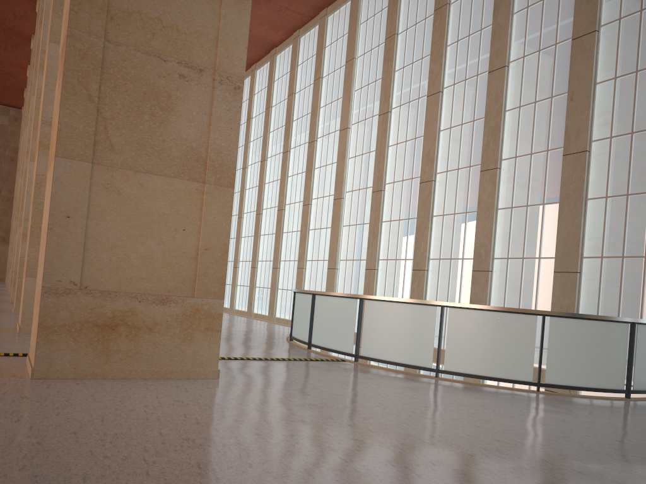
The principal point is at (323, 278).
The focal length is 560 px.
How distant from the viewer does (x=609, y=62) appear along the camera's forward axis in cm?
1580

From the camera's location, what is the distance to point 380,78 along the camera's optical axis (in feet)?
84.5

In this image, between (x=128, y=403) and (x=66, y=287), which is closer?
(x=128, y=403)

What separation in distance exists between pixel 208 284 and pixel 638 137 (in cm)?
1213

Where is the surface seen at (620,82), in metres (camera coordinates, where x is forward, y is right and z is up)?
(15.45, 8.23, 5.44)

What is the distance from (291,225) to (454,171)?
527 inches

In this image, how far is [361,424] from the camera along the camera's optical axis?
760 cm

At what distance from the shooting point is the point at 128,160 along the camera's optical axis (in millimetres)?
9404

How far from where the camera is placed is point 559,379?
471 inches

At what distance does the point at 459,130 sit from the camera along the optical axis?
20851 mm

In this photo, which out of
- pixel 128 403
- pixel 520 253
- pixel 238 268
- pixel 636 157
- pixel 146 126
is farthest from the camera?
pixel 238 268

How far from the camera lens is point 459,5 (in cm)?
2146

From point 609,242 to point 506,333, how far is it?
539 centimetres

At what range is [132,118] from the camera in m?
9.42

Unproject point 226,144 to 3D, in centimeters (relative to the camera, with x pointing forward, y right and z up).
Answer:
(1023, -176, 246)

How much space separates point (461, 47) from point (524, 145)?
552cm

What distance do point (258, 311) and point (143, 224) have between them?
2600 centimetres

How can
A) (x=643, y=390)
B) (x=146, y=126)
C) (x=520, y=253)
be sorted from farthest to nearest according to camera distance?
(x=520, y=253)
(x=643, y=390)
(x=146, y=126)

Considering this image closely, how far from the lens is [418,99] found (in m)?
23.1

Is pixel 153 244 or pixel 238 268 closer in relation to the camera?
pixel 153 244

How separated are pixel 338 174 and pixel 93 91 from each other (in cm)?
1952

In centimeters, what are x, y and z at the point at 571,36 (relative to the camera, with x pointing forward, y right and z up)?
(1697, 755, 737)

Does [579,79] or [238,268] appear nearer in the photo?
[579,79]
